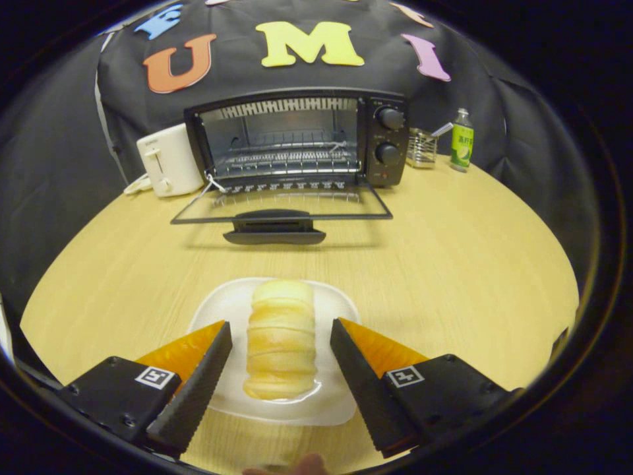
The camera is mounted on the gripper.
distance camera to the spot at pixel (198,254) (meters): 0.230
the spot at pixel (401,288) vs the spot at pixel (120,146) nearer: spot at pixel (401,288)
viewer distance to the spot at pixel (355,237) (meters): 0.255
